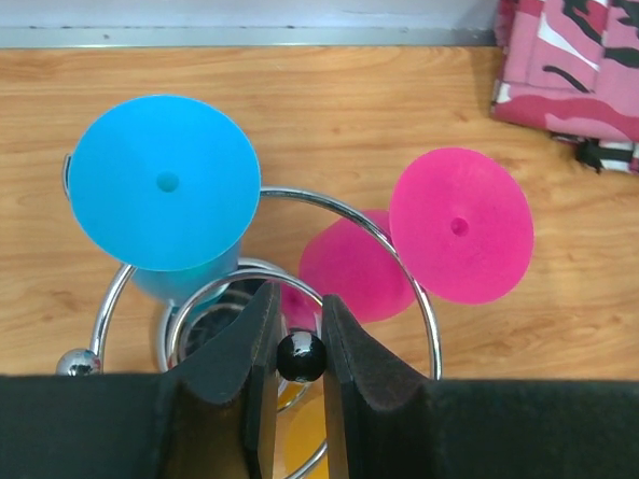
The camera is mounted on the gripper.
Relative to the camera, pixel 72,253 sits at a depth of 40 cm.
In this image, the depth of pixel 549,141 is roughly 55 cm.
The camera sees pixel 555,94 at a depth of 50 cm.
A straight line from pixel 286,164 to pixel 555,94 would be 30 cm long.
Of pixel 98,303 and pixel 286,164, the camera is farther from pixel 286,164.
The picture puts pixel 440,58 at a depth of 53 cm.
Taking depth into account, pixel 440,58 and pixel 98,303 are 44 cm apart.
